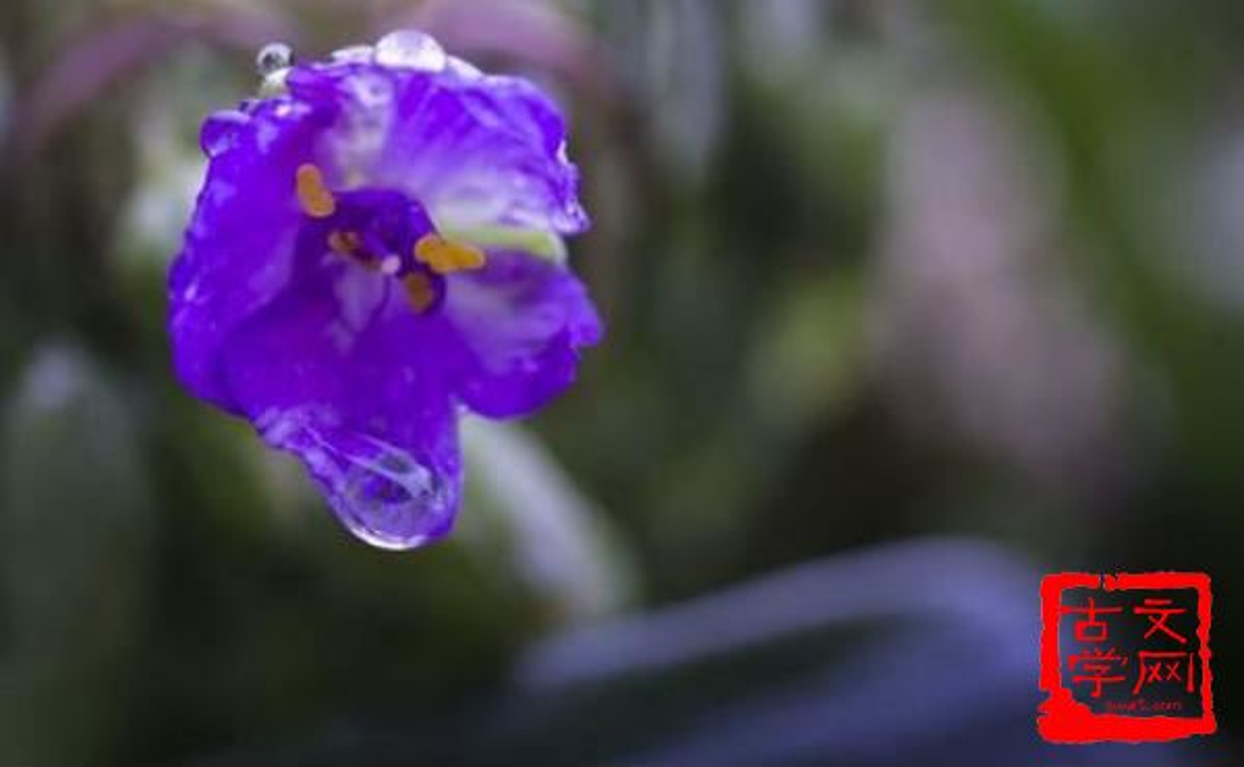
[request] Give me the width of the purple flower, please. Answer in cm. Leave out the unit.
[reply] 2.1
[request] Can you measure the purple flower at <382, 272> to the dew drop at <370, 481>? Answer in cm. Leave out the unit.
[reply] 2.0
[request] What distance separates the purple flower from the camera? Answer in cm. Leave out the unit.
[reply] 15.4
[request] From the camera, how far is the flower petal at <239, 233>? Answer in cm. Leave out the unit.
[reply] 14.2
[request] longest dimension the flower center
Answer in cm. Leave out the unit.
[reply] 1.1
